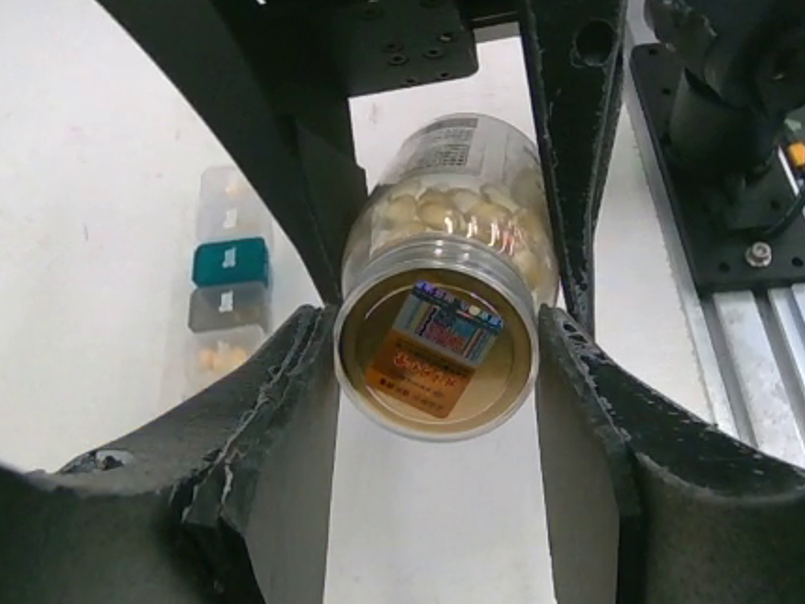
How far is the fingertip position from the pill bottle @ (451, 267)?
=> Around 2.0 cm, I'd say.
